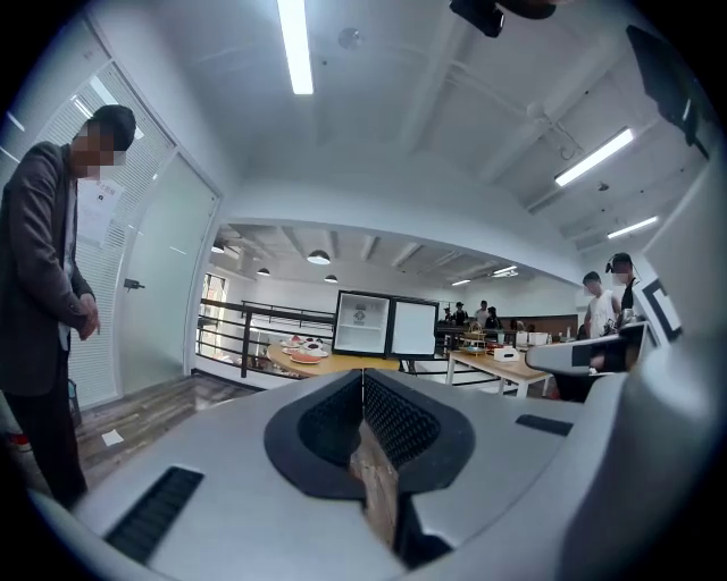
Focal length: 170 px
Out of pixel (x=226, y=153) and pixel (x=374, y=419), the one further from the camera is pixel (x=226, y=153).
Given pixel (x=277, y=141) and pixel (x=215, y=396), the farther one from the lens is pixel (x=277, y=141).
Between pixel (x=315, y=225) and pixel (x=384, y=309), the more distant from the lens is pixel (x=315, y=225).
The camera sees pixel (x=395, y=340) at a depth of 3.9 ft.
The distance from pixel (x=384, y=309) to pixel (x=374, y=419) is 4.0 ft.
